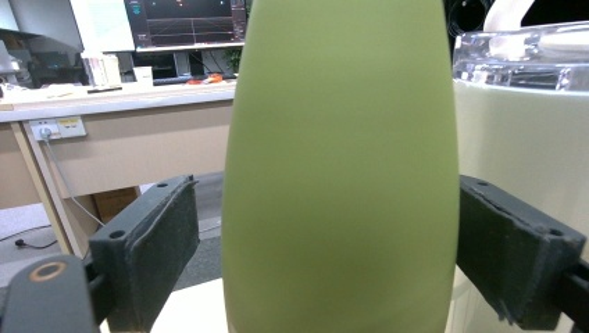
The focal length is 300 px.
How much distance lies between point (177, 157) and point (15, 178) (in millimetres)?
612

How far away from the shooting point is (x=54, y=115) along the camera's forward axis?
1.146 meters

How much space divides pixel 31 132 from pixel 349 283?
1498mm

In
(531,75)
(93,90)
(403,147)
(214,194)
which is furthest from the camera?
(214,194)

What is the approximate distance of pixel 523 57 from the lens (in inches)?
3.87

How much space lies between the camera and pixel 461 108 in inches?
4.69

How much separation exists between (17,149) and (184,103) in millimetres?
652

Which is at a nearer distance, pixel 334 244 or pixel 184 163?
pixel 334 244

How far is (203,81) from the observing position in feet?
4.631

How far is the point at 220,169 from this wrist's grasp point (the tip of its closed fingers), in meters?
1.422

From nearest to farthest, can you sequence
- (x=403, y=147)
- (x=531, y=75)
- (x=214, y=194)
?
(x=403, y=147) < (x=531, y=75) < (x=214, y=194)

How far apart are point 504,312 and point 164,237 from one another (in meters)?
0.085

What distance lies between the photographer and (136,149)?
1.312m

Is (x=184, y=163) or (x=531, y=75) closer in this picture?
(x=531, y=75)

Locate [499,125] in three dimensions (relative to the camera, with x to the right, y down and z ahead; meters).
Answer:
(0.073, -0.014, 0.106)

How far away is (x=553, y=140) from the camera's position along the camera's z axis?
9.3 centimetres

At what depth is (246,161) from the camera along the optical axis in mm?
62

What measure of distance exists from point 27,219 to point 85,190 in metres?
0.821

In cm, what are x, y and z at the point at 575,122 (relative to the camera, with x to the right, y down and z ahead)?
(8.4, -1.3, 8.8)

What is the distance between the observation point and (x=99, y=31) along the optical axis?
131.60 inches

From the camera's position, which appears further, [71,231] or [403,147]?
[71,231]

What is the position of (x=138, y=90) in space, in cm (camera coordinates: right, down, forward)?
(-67.3, -32.7, 129.9)

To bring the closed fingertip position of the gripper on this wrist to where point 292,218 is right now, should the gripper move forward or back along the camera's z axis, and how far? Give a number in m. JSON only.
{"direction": "back", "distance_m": 0.052}

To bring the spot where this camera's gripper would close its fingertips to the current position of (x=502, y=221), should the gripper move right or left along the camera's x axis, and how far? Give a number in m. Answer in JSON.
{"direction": "right", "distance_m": 0.039}

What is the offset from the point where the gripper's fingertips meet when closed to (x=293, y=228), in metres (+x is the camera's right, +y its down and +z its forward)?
(-0.011, 0.006, -0.051)

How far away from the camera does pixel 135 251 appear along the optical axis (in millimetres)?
65
